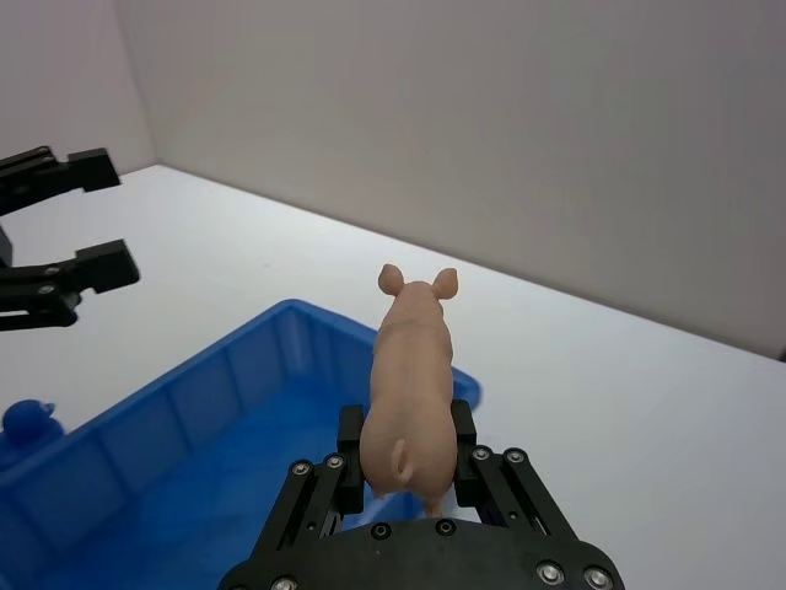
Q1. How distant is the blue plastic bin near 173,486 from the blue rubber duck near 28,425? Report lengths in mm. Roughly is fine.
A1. 119

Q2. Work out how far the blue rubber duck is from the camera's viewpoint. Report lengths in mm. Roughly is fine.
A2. 342

